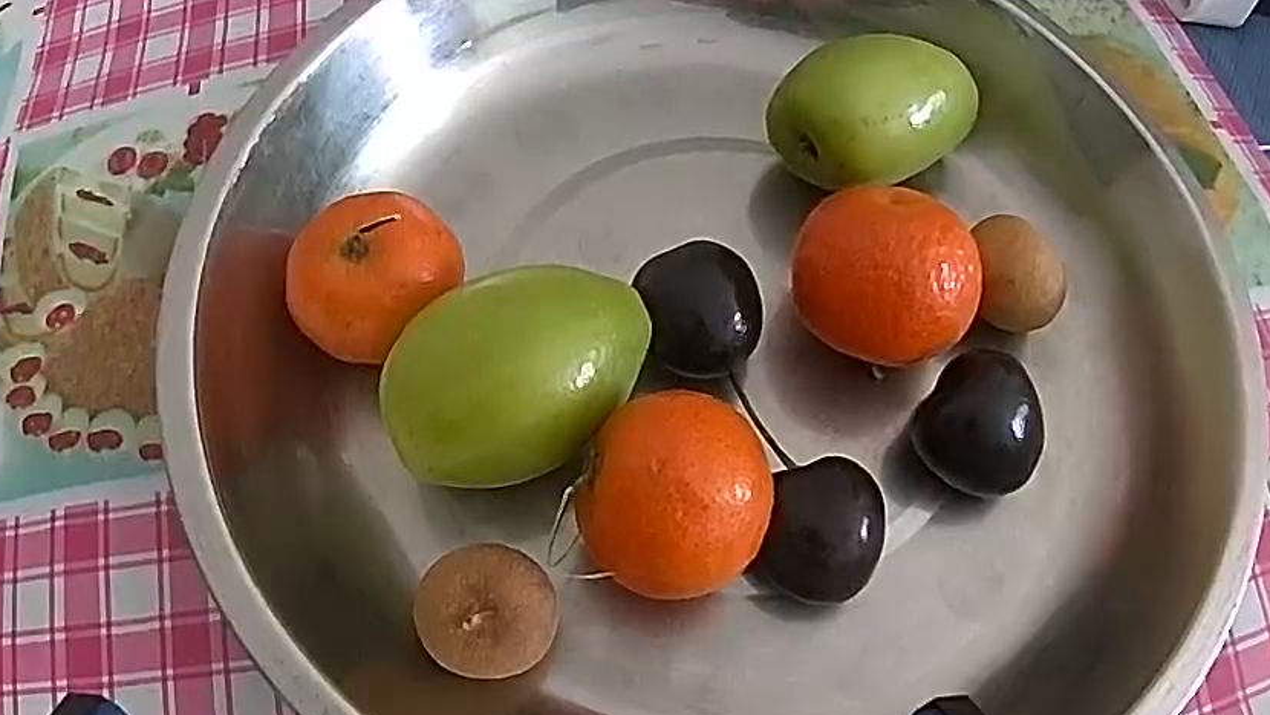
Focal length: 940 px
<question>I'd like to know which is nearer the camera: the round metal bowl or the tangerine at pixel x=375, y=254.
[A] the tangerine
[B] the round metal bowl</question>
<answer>A</answer>
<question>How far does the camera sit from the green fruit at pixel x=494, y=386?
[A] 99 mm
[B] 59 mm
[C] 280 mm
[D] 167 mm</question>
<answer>D</answer>
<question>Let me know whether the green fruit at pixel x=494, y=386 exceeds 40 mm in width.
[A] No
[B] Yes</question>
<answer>B</answer>
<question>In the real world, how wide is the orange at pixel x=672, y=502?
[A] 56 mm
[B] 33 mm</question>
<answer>B</answer>
